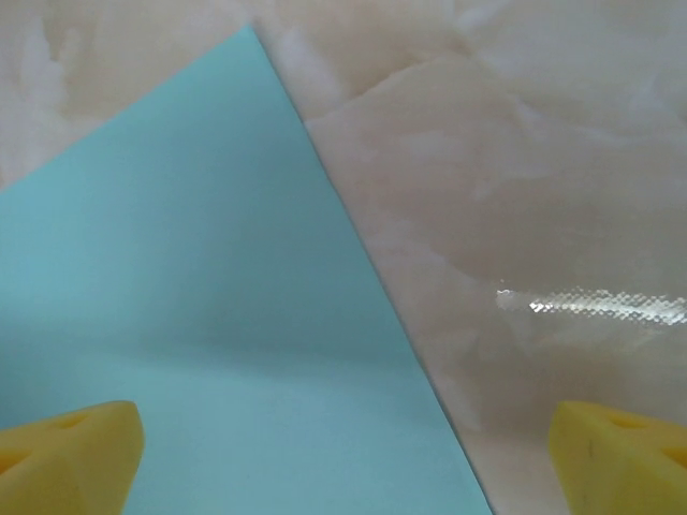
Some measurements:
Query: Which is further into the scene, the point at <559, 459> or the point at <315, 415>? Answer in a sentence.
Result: Looking at the point at <559, 459> and the point at <315, 415>, the one further back is the point at <315, 415>.
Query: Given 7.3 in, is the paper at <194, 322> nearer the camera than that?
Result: yes
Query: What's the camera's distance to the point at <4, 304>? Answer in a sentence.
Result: Seen from the camera, the point at <4, 304> lies at a depth of 5.3 in.
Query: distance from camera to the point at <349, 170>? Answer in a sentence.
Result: The distance between the lens and the point at <349, 170> is 4.4 in.
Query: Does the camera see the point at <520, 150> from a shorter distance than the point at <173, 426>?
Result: yes
